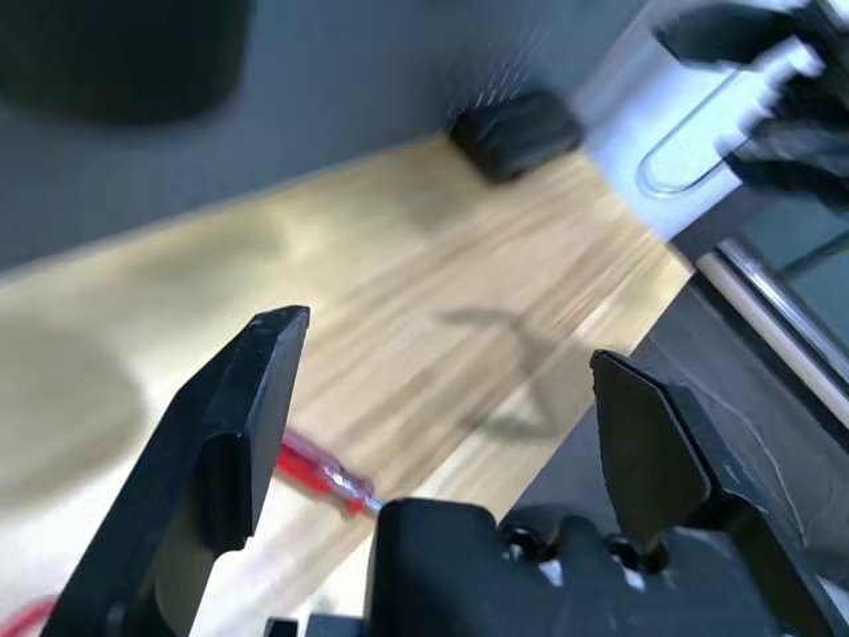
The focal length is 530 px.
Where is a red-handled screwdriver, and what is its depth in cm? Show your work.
Position in the image: (313, 467)
Edge pixels: (317, 493), (338, 461)
Size in pixels = √((338 - 317)² + (493 - 461)²) = 38 px
Physical size ≈ 2.1 cm
Distance from the camera = focal length × physical size / size in pixels = 530 × 2.1 / 38 = 29.3 cm
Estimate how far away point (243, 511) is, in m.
0.085
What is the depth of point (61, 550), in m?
0.249
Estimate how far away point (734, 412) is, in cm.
157.8
